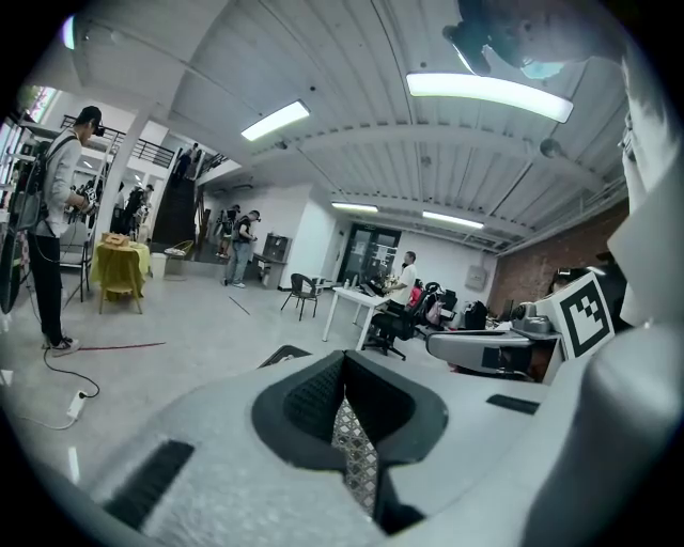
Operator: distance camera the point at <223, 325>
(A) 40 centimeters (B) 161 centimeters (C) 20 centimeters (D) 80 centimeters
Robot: B
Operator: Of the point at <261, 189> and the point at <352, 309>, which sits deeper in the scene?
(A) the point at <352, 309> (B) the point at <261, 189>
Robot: B
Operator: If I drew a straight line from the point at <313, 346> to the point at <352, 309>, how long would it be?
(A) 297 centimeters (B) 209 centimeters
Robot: B
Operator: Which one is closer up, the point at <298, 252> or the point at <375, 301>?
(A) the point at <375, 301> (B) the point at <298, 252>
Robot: A
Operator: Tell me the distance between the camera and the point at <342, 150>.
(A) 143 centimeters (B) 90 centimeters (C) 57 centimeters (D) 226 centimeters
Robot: D
